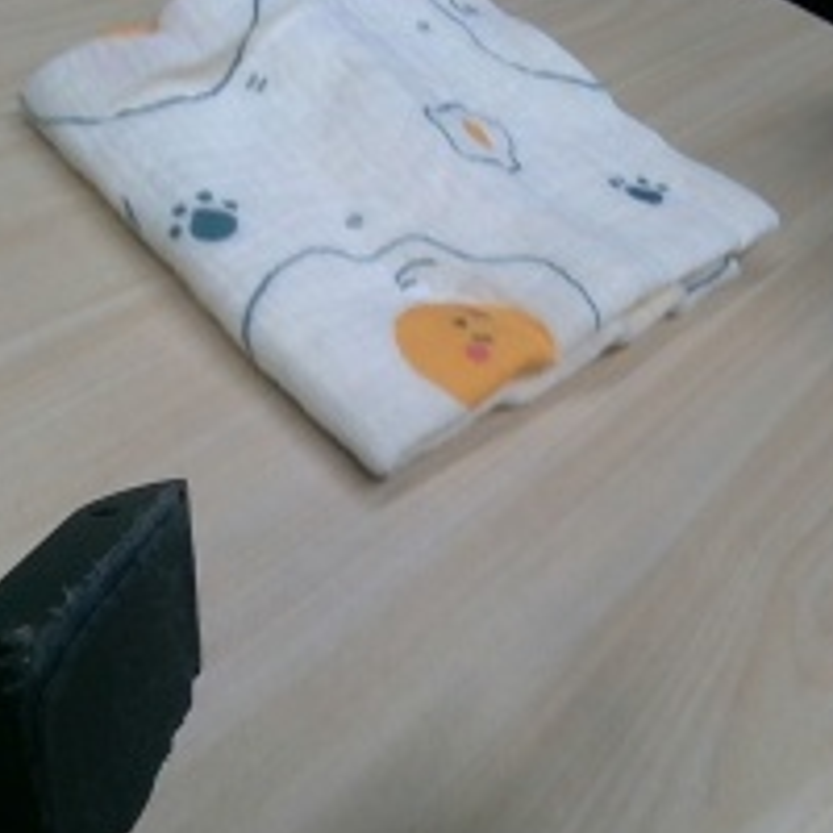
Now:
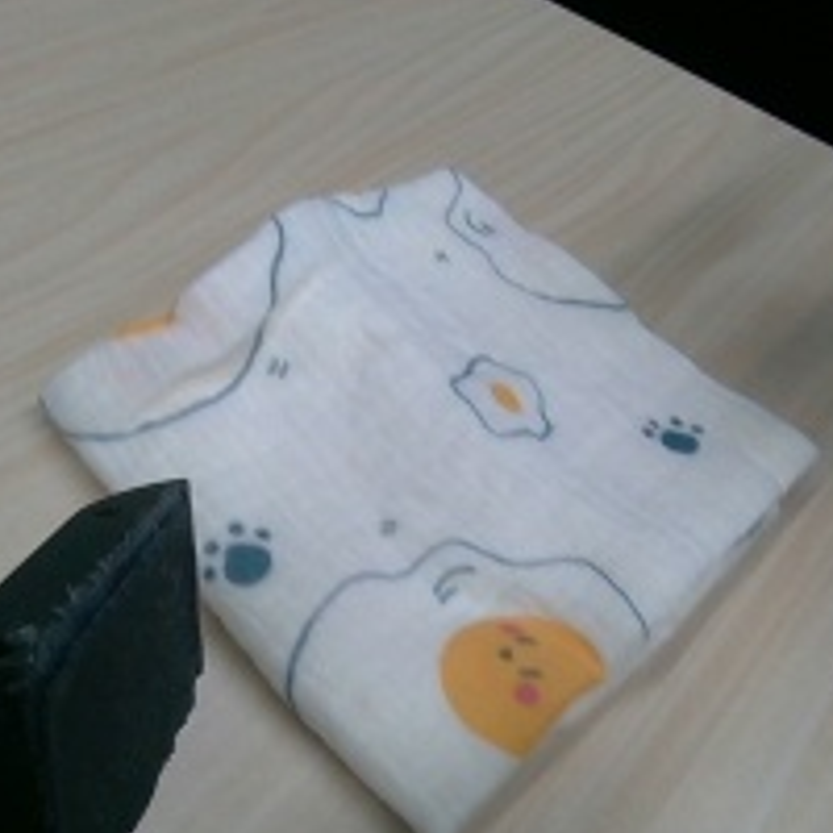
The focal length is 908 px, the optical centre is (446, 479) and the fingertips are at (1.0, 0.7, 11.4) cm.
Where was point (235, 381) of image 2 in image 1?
[214, 88]
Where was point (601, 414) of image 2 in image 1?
[570, 164]
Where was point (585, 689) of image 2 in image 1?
[536, 364]
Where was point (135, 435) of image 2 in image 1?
[112, 120]
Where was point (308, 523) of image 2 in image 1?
[275, 203]
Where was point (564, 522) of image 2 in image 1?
[525, 229]
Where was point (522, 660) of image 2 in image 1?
[475, 328]
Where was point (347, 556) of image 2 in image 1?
[312, 232]
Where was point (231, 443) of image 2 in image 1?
[206, 136]
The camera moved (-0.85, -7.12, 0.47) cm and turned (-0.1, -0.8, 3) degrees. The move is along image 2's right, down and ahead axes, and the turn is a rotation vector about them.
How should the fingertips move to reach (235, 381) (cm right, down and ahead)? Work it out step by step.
In image 1: (214, 88)
Lens distortion: small
With the camera's turn undone = (214, 88) rotated by (0.1, 0.8, -3) degrees = (207, 100)
Shift in y = 100 - 381 = -281 px
Pixels from centre = 100 - 479 = -379 px
Depth = (focal length * move down - pixels from centre * move ahead) / shift = (908 * (-7.12) - (-379) * 0.47) / (-281) = (-6464.96 - (-178.13)) / (-281) = -6286.83 / (-281) = 22.4 cm
Right of the camera = (x - centre x) * depth / focal length = (235 - 446) * 22.4 / 908 = -5.2 cm
Down from the camera = (y - centre y) * depth / focal length = (381 - 479) * 22.4 / 908 = -2.4 cm
From the fingertips = (right, down, depth) - fingertips = (-5.2, -2.4, 22.4) - (1.0, 0.7, 11.4) = (-6.2, -3.1, 11.0) cm
Between the fingers? no
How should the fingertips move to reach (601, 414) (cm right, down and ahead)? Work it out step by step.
In image 1: (570, 164)
Lens distortion: small
With the camera's turn undone = (570, 164) rotated by (0.1, 0.8, -3) degrees = (566, 155)
Shift in y = 155 - 414 = -259 px
Pixels from centre = 155 - 479 = -324 px
Depth = (focal length * move down - pixels from centre * move ahead) / shift = (908 * (-7.12) - (-324) * 0.47) / (-259) = (-6464.96 - (-152.28)) / (-259) = -6312.68 / (-259) = 24.4 cm
Right of the camera = (x - centre x) * depth / focal length = (601 - 446) * 24.4 / 908 = 4.2 cm
Down from the camera = (y - centre y) * depth / focal length = (414 - 479) * 24.4 / 908 = -1.7 cm
From the fingertips = (right, down, depth) - fingertips = (4.2, -1.7, 24.4) - (1.0, 0.7, 11.4) = (3.2, -2.4, 13.0) cm
Between the fingers? no
